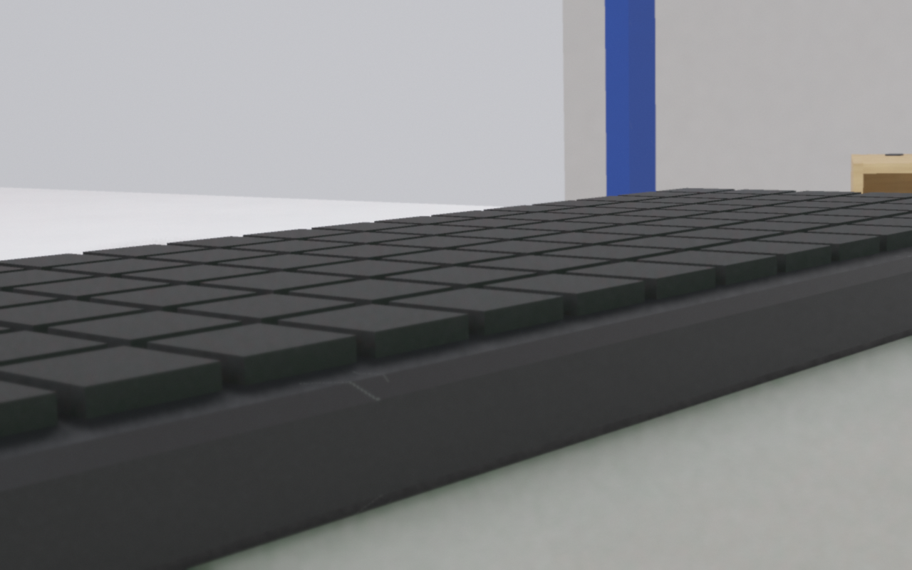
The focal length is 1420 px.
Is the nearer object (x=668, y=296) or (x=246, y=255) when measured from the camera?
(x=668, y=296)

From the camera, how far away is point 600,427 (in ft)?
0.579

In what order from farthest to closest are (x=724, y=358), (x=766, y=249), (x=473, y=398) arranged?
(x=766, y=249) → (x=724, y=358) → (x=473, y=398)

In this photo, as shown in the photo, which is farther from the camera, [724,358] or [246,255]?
[246,255]

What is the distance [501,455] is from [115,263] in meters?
0.100

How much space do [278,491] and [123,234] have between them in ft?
1.234

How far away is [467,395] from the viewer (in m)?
0.156

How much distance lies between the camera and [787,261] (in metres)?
0.230

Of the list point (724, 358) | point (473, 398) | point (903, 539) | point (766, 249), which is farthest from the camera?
point (766, 249)

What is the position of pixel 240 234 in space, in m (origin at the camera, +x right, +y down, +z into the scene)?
(-0.074, -0.017, 0.487)

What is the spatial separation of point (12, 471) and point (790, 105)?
4.023m

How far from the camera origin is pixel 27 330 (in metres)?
0.170

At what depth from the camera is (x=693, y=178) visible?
4373mm

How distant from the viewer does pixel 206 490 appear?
12.9 cm

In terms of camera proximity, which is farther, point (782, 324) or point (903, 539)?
point (782, 324)

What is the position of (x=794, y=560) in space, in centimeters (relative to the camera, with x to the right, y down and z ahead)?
(3.1, 2.5, 12.9)

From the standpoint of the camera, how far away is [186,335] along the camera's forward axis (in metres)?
0.158

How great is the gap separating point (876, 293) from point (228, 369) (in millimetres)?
128

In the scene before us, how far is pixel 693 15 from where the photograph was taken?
4.311 metres

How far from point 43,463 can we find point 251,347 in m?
0.036

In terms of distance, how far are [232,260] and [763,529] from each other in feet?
0.411

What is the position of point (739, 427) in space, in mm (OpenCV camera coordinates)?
(36, 18, 183)

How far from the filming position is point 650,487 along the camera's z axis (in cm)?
15.5
